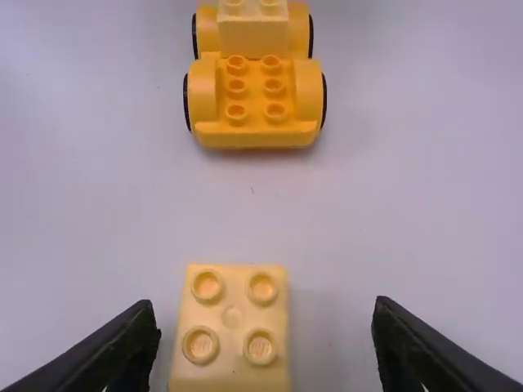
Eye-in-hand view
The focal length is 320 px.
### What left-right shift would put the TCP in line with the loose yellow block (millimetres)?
9 millimetres to the left

